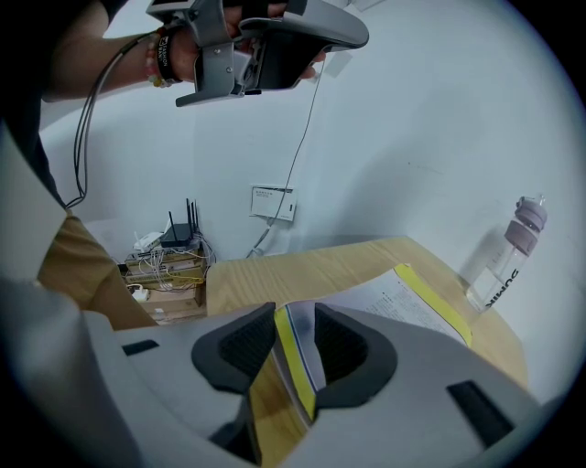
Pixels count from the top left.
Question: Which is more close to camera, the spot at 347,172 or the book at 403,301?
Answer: the book at 403,301

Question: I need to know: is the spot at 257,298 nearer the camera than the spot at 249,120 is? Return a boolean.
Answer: true

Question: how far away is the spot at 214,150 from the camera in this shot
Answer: 68.1 cm

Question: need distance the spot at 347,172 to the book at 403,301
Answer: 67.9 cm

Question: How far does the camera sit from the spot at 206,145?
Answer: 65.0 cm

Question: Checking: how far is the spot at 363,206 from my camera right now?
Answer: 61.3 cm

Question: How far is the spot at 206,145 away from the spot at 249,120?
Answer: 29.7 cm

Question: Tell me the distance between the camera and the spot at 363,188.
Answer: 60.4 cm

